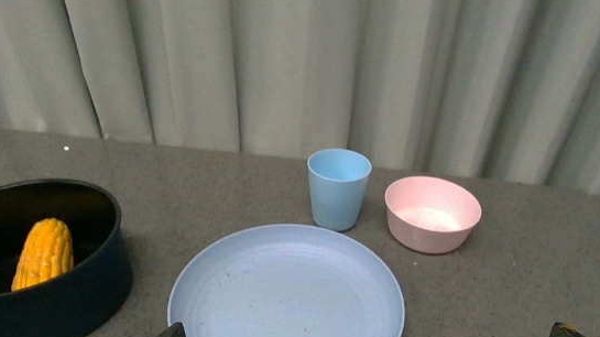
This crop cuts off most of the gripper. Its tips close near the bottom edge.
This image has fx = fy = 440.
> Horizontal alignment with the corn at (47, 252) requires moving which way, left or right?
Left.
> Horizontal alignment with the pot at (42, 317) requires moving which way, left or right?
Left.
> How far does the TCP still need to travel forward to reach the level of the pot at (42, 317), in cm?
20.5 cm.
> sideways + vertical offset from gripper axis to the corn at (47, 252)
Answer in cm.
Left: 27.6 cm, then down: 15.8 cm.
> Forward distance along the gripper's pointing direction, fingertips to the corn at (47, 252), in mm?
283 mm.
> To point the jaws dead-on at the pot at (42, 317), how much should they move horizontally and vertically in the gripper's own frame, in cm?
Left: 24.3 cm, then down: 17.3 cm.
